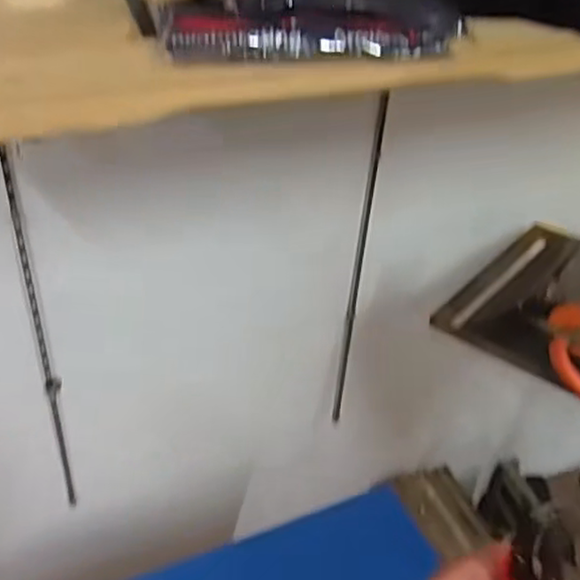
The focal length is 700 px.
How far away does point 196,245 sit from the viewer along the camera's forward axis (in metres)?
1.091

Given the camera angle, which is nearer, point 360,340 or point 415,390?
point 360,340

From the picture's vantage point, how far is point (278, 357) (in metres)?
1.242

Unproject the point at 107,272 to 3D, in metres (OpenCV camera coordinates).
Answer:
(-0.280, -0.027, 1.057)

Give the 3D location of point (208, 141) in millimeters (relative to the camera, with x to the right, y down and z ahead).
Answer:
(-118, -215, 1000)

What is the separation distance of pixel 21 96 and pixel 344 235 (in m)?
0.687

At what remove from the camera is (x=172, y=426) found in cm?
125.1

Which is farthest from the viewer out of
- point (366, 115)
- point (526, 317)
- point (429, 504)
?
point (429, 504)

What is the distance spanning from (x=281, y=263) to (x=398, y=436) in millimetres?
577

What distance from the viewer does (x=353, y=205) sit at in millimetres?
1066

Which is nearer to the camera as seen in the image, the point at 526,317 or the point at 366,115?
the point at 526,317

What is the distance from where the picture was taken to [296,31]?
0.526m

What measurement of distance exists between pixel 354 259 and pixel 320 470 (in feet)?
1.625

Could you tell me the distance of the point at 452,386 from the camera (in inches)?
61.79

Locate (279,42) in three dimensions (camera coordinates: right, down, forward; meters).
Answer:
(-0.008, -0.187, 0.525)

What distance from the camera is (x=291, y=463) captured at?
137.4 centimetres

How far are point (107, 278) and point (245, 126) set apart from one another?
0.315m

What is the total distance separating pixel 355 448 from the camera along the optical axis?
140.8 centimetres

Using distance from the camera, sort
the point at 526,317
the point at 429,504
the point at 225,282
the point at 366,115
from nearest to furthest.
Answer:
1. the point at 526,317
2. the point at 366,115
3. the point at 225,282
4. the point at 429,504

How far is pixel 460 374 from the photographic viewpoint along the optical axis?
5.146 feet

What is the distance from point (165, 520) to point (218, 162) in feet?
2.384

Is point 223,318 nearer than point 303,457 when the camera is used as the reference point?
Yes

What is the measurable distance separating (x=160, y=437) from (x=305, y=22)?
896 mm
